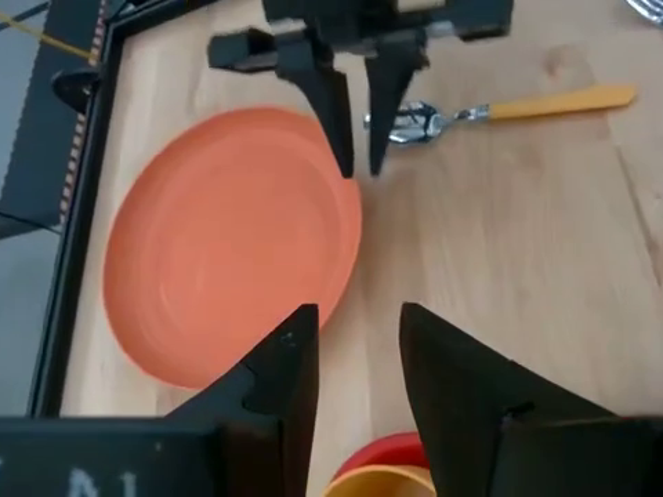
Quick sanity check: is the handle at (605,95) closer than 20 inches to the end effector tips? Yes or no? Yes
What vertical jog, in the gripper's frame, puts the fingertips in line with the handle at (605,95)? 2.1 inches up
